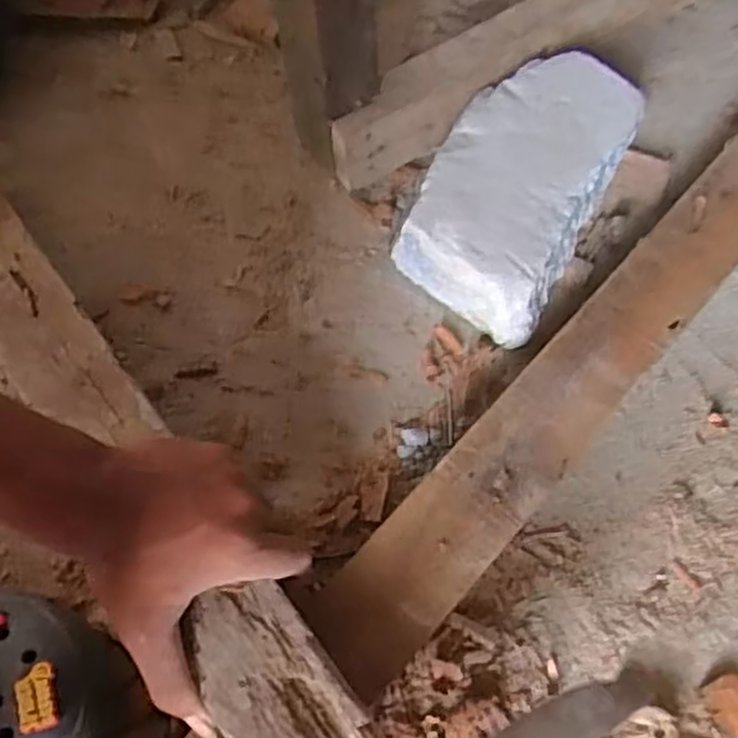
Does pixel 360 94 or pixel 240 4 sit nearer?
pixel 360 94

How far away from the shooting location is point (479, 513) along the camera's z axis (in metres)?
0.448

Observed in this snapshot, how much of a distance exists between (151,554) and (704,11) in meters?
0.634

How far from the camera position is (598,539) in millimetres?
481

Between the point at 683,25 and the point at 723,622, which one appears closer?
the point at 723,622

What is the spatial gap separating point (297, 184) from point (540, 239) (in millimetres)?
206

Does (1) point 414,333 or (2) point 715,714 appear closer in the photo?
(2) point 715,714

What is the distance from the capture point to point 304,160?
2.013ft

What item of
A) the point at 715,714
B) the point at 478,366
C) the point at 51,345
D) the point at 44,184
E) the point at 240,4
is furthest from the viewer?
the point at 240,4

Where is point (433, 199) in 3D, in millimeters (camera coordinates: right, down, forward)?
(43, -114, 518)

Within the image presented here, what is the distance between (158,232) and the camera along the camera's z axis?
58.9 centimetres

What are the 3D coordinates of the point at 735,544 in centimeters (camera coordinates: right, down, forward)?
(22.9, 10.9, 47.9)

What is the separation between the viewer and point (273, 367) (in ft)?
1.768

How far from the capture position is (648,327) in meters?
0.501

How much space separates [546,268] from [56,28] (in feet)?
1.588

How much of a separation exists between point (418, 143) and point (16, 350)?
0.318 meters

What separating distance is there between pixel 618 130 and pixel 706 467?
9.40 inches

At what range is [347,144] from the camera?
55.7 centimetres

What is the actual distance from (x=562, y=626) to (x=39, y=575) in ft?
1.042

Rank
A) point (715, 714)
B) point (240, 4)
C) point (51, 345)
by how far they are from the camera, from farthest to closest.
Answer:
point (240, 4) > point (51, 345) > point (715, 714)

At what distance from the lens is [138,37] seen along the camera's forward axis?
2.227 ft

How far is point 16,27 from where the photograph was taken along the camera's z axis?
0.668 m

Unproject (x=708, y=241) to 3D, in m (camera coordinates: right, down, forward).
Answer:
(0.234, -0.088, 0.529)
